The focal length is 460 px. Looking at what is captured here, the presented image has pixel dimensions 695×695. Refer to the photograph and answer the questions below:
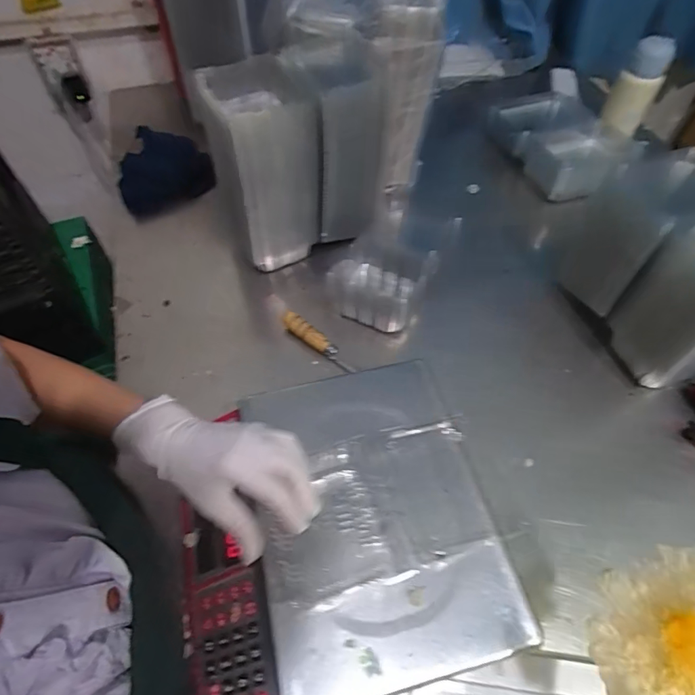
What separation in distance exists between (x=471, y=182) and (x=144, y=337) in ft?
2.158

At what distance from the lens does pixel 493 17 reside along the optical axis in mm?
1068

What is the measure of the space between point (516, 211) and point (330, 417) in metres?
0.578

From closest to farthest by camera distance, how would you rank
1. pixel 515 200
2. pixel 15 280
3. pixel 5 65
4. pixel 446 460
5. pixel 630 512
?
pixel 446 460 → pixel 630 512 → pixel 15 280 → pixel 515 200 → pixel 5 65

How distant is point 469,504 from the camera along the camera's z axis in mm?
450

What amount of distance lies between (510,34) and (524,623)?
1264 millimetres

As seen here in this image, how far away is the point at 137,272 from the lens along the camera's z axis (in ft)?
2.410

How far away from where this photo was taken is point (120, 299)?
27.86 inches

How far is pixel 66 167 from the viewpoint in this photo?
1.170 meters

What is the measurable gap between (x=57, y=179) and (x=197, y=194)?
63.6 cm

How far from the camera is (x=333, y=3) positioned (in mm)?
639

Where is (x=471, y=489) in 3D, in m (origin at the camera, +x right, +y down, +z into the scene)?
(0.124, 0.142, 0.460)

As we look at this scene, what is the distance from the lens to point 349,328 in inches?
27.51

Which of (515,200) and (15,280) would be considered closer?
(15,280)

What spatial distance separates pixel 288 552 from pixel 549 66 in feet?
3.990

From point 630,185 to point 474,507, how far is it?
52.0 cm

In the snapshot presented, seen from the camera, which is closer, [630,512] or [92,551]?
[92,551]

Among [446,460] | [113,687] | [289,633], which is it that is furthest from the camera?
[446,460]

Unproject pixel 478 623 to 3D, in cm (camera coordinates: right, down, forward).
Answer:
(11.2, 23.5, 39.0)

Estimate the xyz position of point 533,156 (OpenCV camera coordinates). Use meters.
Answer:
(0.354, -0.363, 0.873)

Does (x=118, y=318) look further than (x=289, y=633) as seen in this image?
Yes

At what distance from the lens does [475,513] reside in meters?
0.444

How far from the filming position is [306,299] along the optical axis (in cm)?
71.8
